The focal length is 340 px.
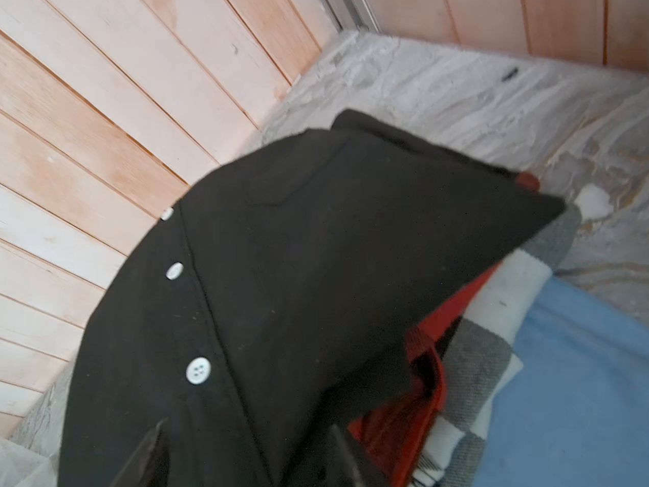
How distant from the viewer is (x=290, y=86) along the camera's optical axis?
1.503 ft

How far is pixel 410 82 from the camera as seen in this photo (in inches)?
13.19

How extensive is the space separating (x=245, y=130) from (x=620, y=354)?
0.406m

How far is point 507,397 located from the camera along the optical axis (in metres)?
0.182

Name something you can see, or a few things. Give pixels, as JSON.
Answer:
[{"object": "black shirt", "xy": [309, 268]}]

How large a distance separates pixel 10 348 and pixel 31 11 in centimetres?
43.3

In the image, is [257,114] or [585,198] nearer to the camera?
[585,198]

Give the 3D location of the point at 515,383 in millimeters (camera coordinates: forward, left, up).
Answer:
(183, -86, -61)

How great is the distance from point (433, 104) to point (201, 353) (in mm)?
260

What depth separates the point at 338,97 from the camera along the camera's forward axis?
15.29 inches

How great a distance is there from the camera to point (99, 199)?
1.322 feet

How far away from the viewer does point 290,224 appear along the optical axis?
179 millimetres

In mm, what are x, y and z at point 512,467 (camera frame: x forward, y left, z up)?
(170, -79, -92)

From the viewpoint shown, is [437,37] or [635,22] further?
[437,37]

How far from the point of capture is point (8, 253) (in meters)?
0.374

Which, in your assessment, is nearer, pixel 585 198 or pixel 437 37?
pixel 585 198

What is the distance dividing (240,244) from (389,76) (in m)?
0.249

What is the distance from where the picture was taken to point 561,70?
0.264m
